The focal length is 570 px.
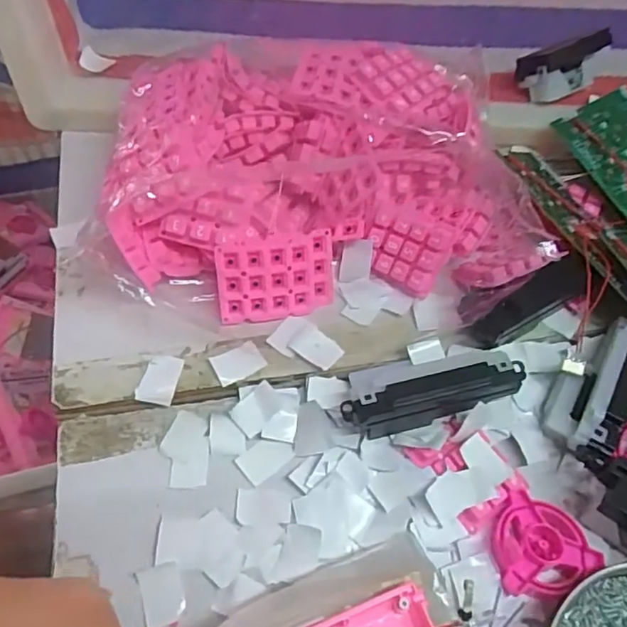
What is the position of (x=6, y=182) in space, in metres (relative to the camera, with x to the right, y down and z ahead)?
(-0.637, -0.272, 1.185)

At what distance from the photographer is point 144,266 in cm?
33.7

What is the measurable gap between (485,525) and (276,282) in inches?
7.24

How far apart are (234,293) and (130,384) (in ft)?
0.266

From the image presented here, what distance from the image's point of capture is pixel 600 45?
0.490m

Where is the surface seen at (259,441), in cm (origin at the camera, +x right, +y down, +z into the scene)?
(-3.2, 7.5, 33.4)

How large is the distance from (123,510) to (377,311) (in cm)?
19.3

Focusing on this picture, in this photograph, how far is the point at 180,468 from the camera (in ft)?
1.058

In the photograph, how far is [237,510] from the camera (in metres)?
0.313

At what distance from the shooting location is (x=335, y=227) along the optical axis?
0.378m

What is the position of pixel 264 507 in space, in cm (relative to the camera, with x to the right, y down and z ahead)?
(-2.7, 10.7, 31.5)

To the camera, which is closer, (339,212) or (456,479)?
(456,479)

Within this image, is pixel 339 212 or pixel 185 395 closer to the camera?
pixel 185 395

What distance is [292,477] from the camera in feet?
1.057

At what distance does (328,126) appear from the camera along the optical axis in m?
0.361

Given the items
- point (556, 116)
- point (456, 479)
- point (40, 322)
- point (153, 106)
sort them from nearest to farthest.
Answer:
point (456, 479), point (153, 106), point (556, 116), point (40, 322)

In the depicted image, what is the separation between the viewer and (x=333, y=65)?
0.394 m

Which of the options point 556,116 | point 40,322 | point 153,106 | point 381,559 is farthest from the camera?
point 40,322

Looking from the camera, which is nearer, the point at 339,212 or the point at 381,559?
the point at 381,559

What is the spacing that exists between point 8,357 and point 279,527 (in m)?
0.786

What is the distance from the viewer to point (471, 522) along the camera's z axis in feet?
1.025

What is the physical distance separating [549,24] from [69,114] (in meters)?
0.466

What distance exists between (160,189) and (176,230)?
26mm
